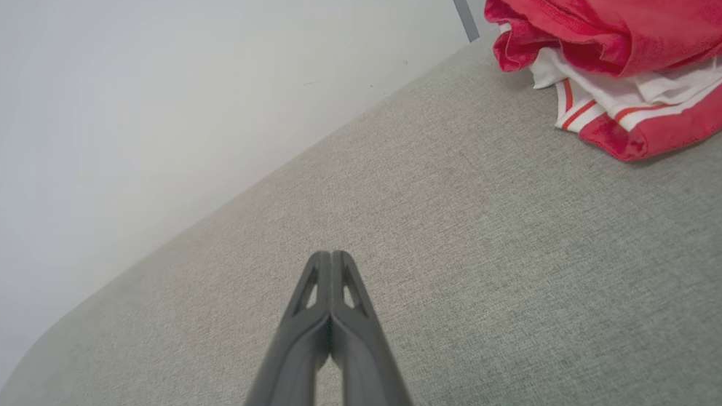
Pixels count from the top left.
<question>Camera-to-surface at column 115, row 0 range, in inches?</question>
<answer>About 17.5 inches.</answer>
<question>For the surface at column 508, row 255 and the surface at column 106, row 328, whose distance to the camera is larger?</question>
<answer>The surface at column 106, row 328.</answer>
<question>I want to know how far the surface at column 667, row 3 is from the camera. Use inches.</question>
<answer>About 8.3 inches.</answer>
